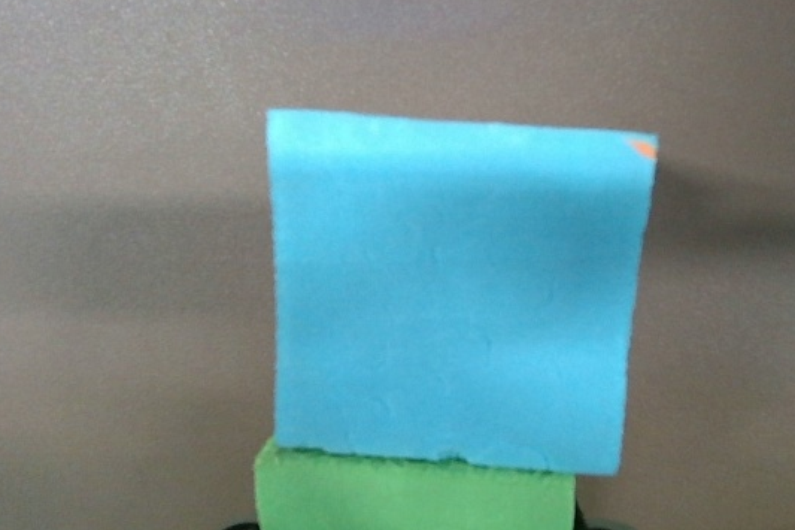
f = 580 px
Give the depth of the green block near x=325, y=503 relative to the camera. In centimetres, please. Roughly 9.9 centimetres.
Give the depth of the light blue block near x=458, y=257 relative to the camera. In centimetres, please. Roughly 8.5 centimetres.
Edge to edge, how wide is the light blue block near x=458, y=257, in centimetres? Roughly 5.4 centimetres.
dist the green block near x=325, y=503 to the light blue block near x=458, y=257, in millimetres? Roughly 50 millimetres.
